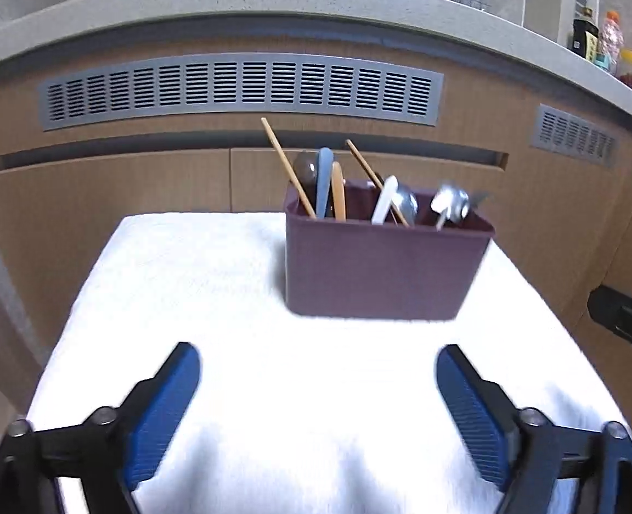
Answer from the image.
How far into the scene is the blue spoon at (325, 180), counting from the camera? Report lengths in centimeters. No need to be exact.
31 cm
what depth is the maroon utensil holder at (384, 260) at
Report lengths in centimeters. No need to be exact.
28 cm
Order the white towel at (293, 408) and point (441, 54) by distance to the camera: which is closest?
the white towel at (293, 408)
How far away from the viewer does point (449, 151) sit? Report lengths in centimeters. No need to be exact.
48 cm
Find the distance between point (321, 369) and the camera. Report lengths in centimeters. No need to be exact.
27 cm
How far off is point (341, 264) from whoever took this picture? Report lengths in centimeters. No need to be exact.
28 cm
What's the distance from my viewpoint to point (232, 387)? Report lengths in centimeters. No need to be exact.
24 cm
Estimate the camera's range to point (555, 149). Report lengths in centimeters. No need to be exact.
48 cm
